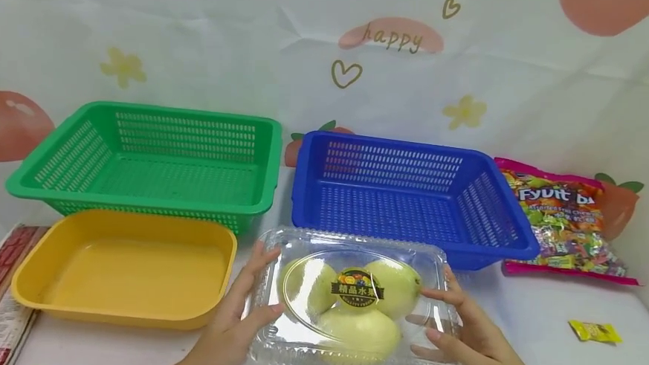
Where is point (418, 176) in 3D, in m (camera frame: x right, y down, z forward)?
(0.182, -0.011, 0.691)

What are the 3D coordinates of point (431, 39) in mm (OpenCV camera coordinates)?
(160, -238, 554)

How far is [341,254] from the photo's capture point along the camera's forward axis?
36.8 centimetres

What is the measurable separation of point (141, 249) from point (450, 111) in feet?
1.894

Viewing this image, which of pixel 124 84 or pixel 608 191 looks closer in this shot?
pixel 124 84

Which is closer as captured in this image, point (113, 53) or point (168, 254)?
point (168, 254)

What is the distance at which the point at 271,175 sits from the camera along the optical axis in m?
0.521

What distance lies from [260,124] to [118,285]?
0.366 meters

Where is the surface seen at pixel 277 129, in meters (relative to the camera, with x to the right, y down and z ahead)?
(-0.085, -0.104, 0.628)

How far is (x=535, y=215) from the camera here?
60.7cm

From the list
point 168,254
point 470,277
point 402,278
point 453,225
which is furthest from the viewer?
point 453,225

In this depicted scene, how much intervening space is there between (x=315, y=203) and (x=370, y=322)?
1.028 feet

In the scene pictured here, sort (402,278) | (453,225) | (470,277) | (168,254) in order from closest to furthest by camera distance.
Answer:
(402,278) < (168,254) < (470,277) < (453,225)

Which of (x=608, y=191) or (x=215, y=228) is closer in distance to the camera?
(x=215, y=228)

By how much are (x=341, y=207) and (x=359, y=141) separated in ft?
0.449

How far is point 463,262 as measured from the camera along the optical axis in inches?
21.27

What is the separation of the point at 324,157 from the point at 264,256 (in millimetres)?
354

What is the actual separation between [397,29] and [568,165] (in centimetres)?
45.7

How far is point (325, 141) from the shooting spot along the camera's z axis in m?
0.643

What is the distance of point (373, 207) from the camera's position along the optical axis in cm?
64.6

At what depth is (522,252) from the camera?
0.474m

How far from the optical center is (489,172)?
24.51 inches

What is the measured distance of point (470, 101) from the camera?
63.6 cm
